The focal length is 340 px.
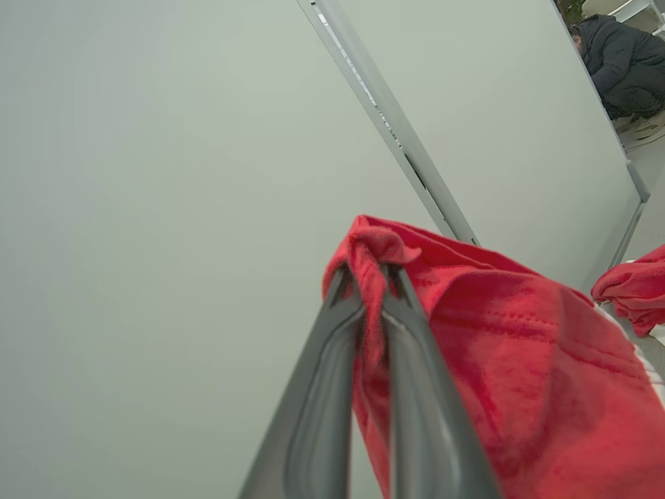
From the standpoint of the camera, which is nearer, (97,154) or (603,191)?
(97,154)

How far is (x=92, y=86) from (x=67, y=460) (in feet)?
1.43

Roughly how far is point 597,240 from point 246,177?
1.05 m

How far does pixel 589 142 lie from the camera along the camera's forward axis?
1010mm

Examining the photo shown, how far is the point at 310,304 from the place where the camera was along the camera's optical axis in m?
0.54

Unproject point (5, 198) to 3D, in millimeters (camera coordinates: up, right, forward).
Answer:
(55, -356, 376)

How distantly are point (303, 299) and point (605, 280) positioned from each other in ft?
1.50

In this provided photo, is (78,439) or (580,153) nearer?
(78,439)

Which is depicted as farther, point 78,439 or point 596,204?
point 596,204

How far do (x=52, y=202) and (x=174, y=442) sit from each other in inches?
12.63

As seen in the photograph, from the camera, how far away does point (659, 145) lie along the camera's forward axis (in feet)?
4.99

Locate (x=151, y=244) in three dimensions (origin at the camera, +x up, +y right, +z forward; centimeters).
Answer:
(0.7, -22.8, 44.2)

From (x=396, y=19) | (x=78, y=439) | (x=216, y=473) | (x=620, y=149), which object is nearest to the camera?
(x=78, y=439)

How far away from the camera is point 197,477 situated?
440 millimetres

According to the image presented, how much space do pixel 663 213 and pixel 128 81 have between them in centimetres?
97.1

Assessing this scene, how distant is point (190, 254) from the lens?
0.46 meters

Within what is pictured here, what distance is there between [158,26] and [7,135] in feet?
0.78

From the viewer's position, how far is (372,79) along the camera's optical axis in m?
0.65

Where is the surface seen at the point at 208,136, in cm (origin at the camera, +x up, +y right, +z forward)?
(16.2, -17.5, 48.8)

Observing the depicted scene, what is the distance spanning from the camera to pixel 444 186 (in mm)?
717

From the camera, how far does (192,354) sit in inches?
17.81

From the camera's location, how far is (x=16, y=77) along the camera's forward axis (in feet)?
1.27

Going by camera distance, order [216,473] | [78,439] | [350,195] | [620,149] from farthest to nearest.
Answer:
[620,149], [350,195], [216,473], [78,439]
